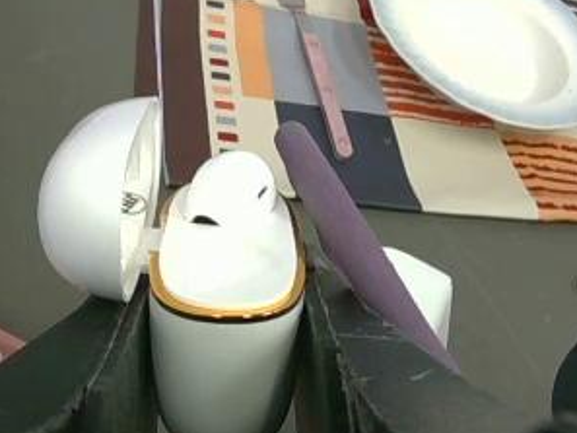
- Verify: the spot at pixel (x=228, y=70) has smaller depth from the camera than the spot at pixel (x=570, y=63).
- yep
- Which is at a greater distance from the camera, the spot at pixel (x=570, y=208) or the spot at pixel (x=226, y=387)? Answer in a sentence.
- I'd go with the spot at pixel (x=570, y=208).
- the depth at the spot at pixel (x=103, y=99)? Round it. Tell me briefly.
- Around 49 centimeters.
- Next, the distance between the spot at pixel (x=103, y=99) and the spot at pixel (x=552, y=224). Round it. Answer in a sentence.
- My estimate is 33 centimeters.
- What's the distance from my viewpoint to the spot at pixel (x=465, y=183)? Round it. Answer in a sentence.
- I'd say 55 centimeters.
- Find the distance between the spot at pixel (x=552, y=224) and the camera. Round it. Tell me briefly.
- Roughly 56 centimeters from the viewpoint.
